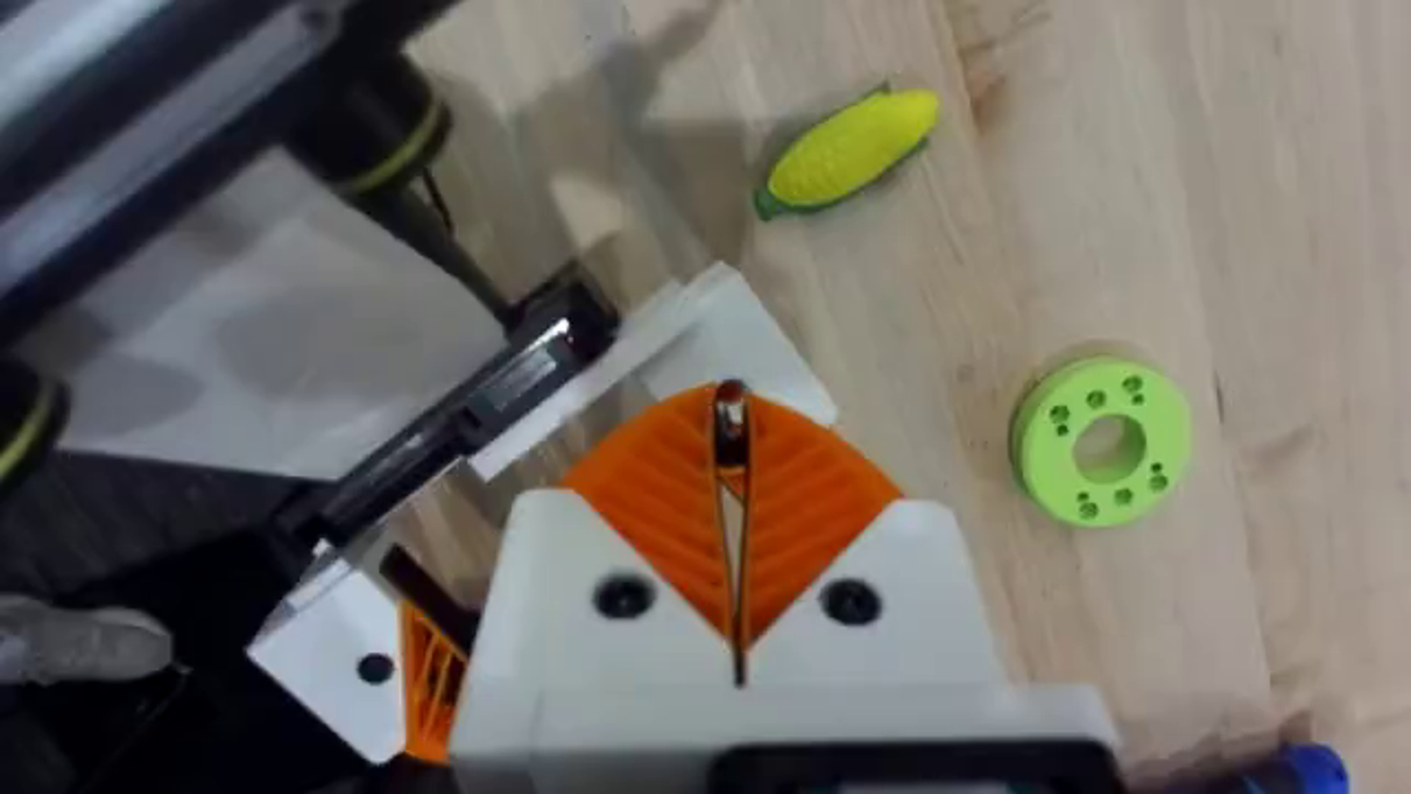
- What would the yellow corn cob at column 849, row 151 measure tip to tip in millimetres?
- about 95 mm
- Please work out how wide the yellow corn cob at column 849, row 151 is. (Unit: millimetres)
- about 36 mm
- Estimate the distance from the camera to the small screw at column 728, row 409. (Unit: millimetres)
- about 187 mm
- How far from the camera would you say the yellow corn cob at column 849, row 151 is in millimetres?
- about 352 mm
